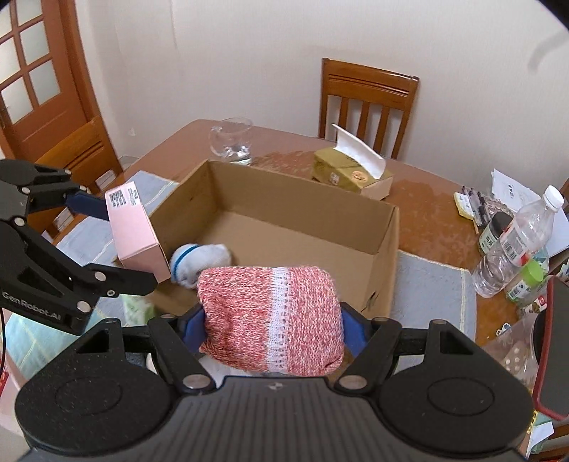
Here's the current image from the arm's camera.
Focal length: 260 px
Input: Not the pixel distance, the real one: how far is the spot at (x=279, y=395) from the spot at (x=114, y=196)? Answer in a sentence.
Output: A straight line from the spot at (x=279, y=395) to the spot at (x=114, y=196) would be 190mm long.
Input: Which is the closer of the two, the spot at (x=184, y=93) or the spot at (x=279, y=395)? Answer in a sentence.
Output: Between the spot at (x=184, y=93) and the spot at (x=279, y=395), the one closer to the camera is the spot at (x=279, y=395).
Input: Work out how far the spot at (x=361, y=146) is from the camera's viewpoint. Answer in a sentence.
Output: From the viewpoint of this photo, the spot at (x=361, y=146) is 425mm away.
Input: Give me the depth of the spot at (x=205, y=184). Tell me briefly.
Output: The spot at (x=205, y=184) is at a depth of 393mm.
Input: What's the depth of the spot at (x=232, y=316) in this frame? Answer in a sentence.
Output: Seen from the camera, the spot at (x=232, y=316) lies at a depth of 111mm.
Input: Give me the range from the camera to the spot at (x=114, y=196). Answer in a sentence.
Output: The spot at (x=114, y=196) has a depth from the camera of 176mm.
